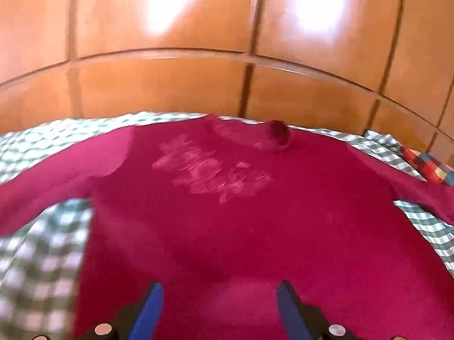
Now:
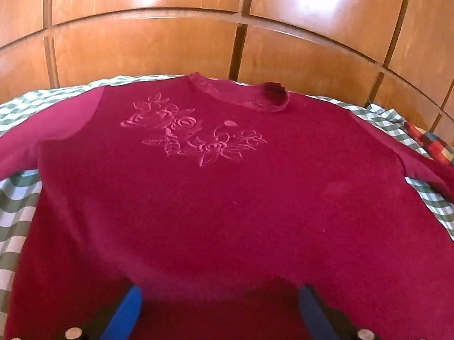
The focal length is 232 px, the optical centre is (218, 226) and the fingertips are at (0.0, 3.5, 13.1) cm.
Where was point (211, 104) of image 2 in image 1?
[226, 146]
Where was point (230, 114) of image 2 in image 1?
[243, 155]
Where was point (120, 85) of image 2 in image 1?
[146, 124]
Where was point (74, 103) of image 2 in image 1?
[109, 141]
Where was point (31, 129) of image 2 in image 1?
[71, 162]
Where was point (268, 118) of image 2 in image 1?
[275, 157]
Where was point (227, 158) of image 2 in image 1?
[242, 196]
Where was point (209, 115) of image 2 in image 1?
[225, 157]
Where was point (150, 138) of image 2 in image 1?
[179, 179]
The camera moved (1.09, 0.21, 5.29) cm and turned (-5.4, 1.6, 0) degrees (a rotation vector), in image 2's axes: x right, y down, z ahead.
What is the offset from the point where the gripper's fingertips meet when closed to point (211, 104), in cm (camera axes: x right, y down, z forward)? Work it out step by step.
Match in image 1: (226, 146)
Lens distortion: too large to triangulate
Depth by eye ~ 23.4 cm
Right of the camera ~ -0.8 cm
Down from the camera ~ -13.7 cm
Offset = (right, down, depth) - fingertips = (-0.8, -13.7, 23.4) - (0.0, 3.5, 13.1) = (-0.8, -17.2, 10.3) cm
Between the fingers? no
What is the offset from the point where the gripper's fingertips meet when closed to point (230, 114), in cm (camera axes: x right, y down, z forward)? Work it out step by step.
Match in image 1: (243, 155)
Lens distortion: too large to triangulate
Depth by eye ~ 22.5 cm
Right of the camera ~ 1.3 cm
Down from the camera ~ -11.9 cm
Offset = (right, down, depth) - fingertips = (1.3, -11.9, 22.5) - (0.0, 3.5, 13.1) = (1.3, -15.4, 9.4) cm
Between the fingers? no
